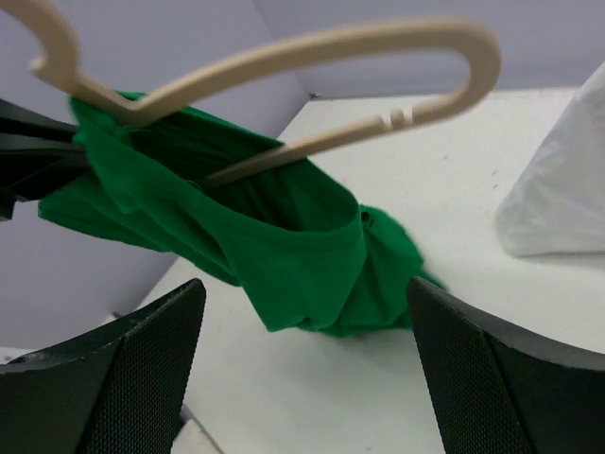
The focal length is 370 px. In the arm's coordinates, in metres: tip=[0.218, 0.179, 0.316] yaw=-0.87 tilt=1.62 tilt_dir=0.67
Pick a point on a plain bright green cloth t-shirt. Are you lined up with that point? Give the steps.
Plain bright green cloth t-shirt: pixel (322, 262)
Spot straight below the gripper: (477, 449)
Offset right in the picture ≈ -0.047 m
Offset up in the picture ≈ 0.097 m
Picture right, in the arm's axes = (cos(yaw), sin(yaw)) = (cos(-0.87), sin(-0.87)) = (0.645, -0.764)
Picture up, in the arm's axes = (-sin(yaw), cos(yaw)) = (0.764, 0.645)
Move = offset right · picture right + offset up · picture up = -0.047 · (0.645, -0.764) + 0.097 · (0.764, 0.645) = (0.044, 0.098) m
Goal = tip + move = (0.218, 0.179) + (0.044, 0.098) = (0.262, 0.277) m
Distance to move = √(0.044² + 0.098²) = 0.107 m
Lined up (within 0.02 m)? 0.107 ≥ 0.02, so no
